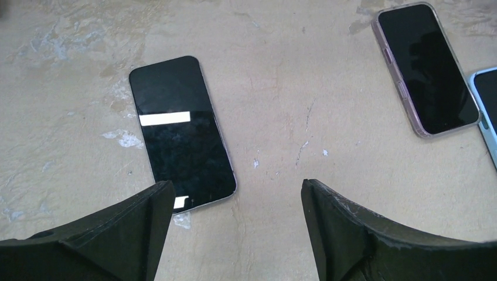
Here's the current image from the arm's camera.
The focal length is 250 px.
Looking at the image, is the light blue phone at (483, 78) situated on the gripper's left or right? right
Estimate how far from the lens the light blue phone at (483, 78) is. Use inches. about 10.7 inches
need to line the fingers up with the black phone at (189, 159), which way, left or right? left
Along the approach direction, how far must the gripper still advance to reach the black phone at (189, 159)? Use inches. about 2.5 inches
